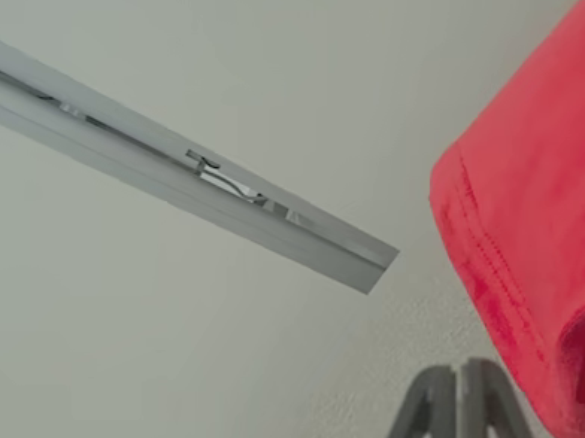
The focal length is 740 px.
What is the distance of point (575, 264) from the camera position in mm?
196

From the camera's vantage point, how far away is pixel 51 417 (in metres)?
1.037

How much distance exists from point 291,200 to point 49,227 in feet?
0.865

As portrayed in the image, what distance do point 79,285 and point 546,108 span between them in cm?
76.5

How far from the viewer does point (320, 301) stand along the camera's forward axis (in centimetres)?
91.4

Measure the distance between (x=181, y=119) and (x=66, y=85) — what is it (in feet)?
0.365

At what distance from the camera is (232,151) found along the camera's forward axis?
0.836 meters

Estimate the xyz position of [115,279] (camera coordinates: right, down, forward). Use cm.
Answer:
(-20.1, 7.3, 91.8)

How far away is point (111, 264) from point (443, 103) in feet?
1.379

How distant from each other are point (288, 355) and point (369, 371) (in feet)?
1.654

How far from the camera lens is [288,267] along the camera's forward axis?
89.2 cm

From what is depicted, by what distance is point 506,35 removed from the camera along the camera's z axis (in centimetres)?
73.9

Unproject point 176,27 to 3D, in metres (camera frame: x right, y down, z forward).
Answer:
(-0.105, -0.180, 0.773)

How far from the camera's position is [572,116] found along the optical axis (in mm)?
231

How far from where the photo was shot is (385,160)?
2.702 ft

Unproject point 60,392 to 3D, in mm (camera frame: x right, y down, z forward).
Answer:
(-295, 227, 1013)

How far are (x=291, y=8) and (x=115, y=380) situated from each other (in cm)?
52.8

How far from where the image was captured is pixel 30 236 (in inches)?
35.29
